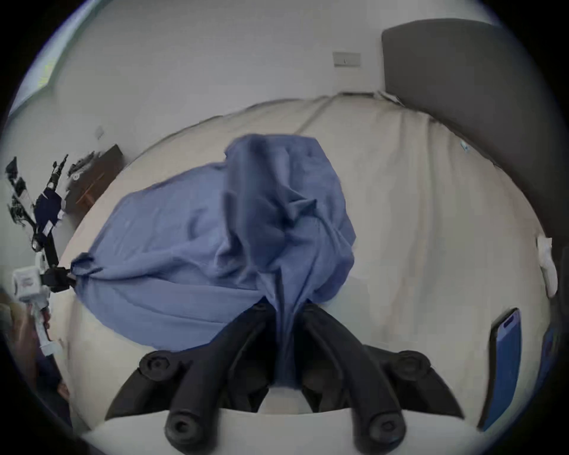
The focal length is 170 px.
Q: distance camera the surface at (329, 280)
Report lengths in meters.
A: 0.128 m
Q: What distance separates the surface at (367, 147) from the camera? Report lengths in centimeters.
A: 27.1 cm
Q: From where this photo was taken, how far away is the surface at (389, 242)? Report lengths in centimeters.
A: 14.5 cm
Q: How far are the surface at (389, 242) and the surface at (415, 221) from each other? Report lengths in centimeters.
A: 4.9 cm
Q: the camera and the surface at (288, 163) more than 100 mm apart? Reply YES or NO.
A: YES
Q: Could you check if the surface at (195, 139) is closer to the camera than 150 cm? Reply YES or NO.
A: YES
